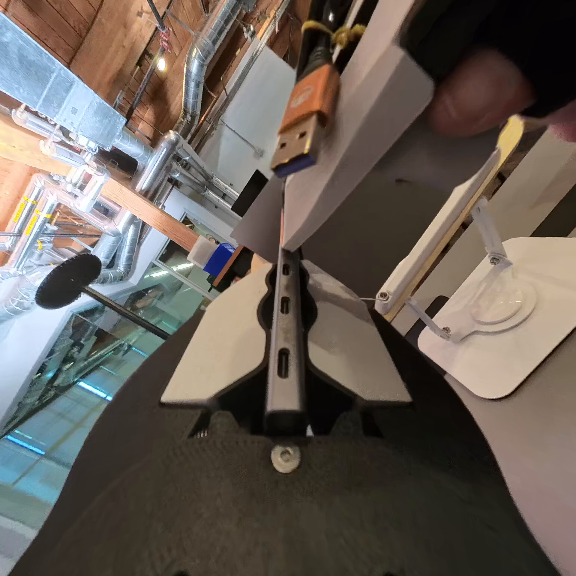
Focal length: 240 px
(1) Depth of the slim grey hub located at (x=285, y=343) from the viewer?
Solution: About 2.7 in
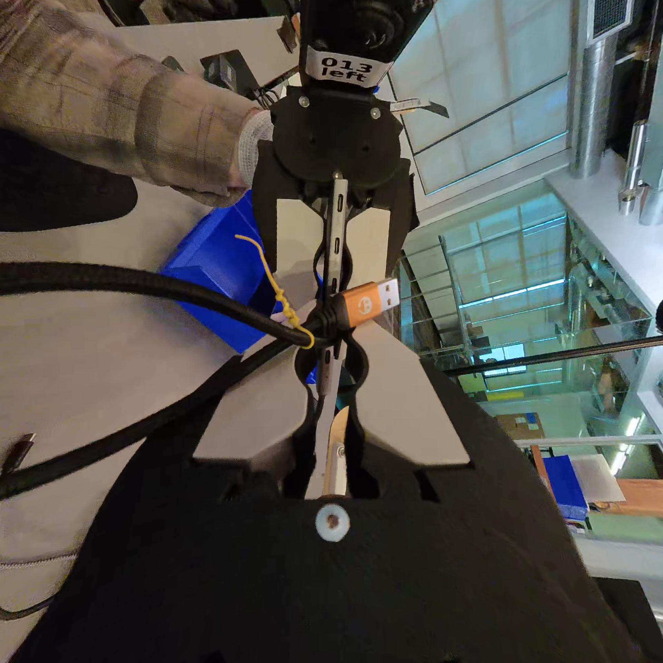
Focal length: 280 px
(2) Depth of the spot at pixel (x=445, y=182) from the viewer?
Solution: About 187.4 in
